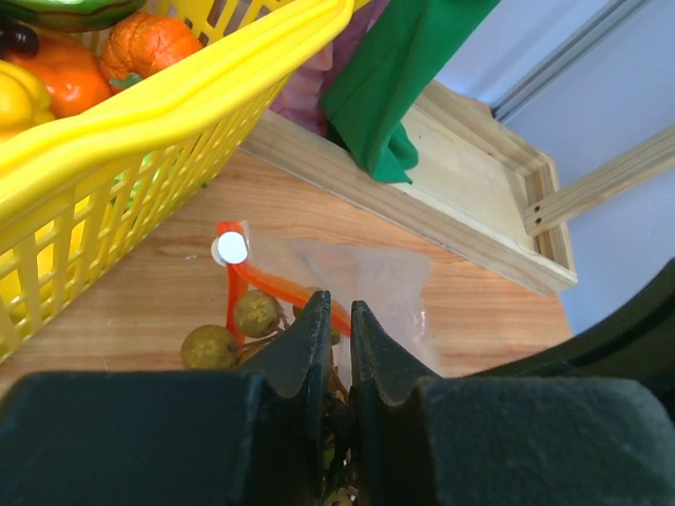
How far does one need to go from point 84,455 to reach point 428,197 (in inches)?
17.79

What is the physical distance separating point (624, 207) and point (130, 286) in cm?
64.8

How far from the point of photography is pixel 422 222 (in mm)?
481

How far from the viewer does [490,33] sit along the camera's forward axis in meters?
0.643

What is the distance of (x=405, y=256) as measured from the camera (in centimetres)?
47.6

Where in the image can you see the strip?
[283, 283]

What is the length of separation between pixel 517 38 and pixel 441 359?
543 mm

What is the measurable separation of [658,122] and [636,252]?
0.184m

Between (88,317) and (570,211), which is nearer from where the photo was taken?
(88,317)

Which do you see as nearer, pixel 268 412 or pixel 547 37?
pixel 268 412

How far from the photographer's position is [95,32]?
299mm

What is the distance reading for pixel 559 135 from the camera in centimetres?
70.0

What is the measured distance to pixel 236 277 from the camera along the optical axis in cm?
20.4

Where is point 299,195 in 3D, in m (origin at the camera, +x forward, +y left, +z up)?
(0.433, 0.047, 0.064)

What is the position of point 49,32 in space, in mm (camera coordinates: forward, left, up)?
(284, 206, 157)

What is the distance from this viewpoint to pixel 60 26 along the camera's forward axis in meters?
0.265

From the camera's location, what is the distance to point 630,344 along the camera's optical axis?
0.109 metres

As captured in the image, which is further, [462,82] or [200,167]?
[462,82]
